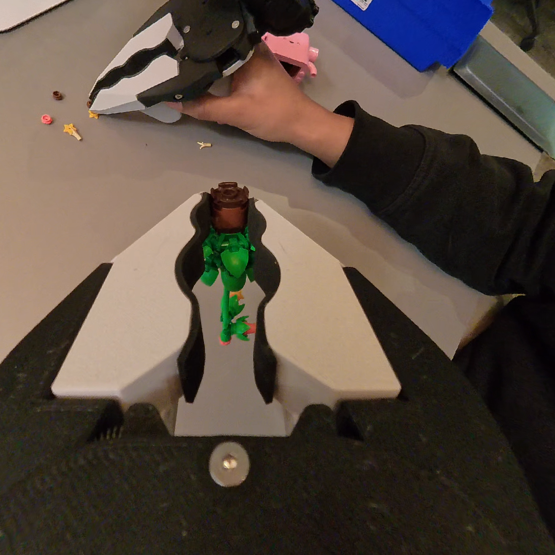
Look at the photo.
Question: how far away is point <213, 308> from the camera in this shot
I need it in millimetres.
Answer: I'd estimate 287 mm.

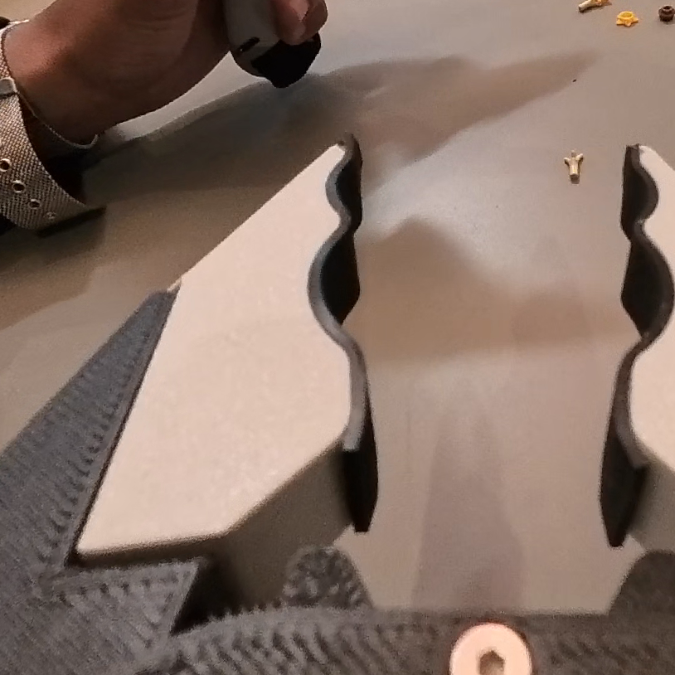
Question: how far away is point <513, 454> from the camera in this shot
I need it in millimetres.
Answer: I'd estimate 186 mm.

